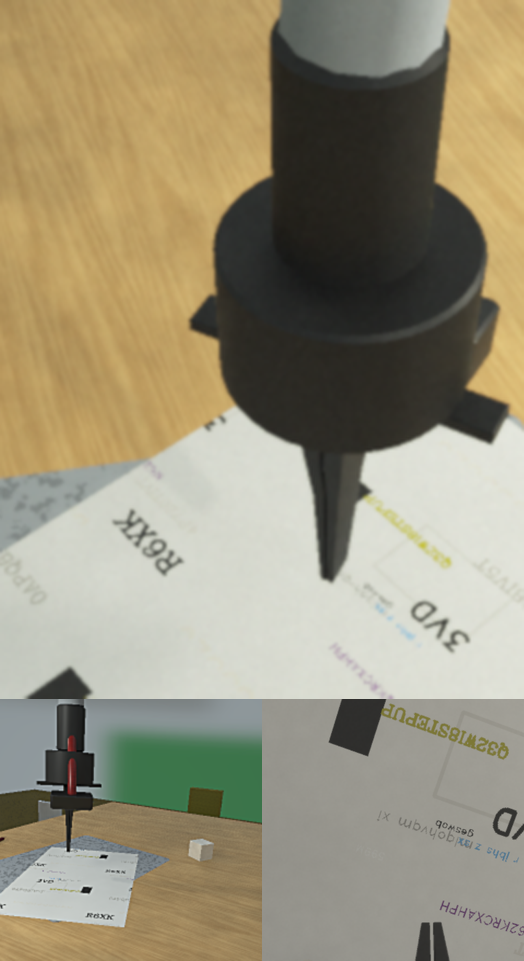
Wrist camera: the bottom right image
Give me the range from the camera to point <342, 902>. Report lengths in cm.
Approximately 14.4 centimetres.
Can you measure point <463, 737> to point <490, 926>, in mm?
Approximately 82 millimetres.
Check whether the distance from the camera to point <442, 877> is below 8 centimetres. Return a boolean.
False
